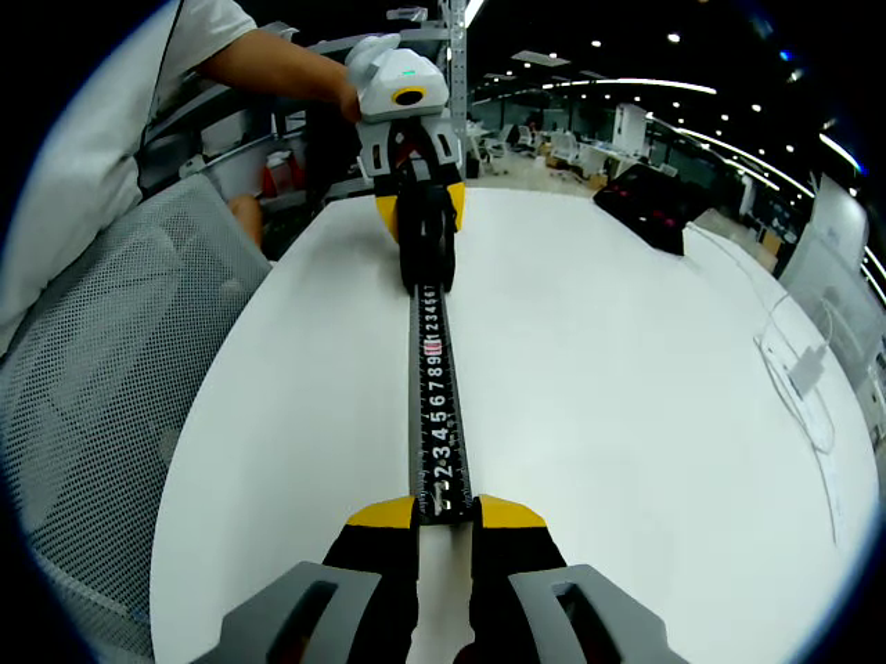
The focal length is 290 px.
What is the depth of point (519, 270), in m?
0.266
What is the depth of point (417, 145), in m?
0.239
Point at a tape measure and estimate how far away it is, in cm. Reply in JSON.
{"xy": [440, 480], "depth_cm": 12.1}
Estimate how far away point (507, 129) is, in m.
3.955
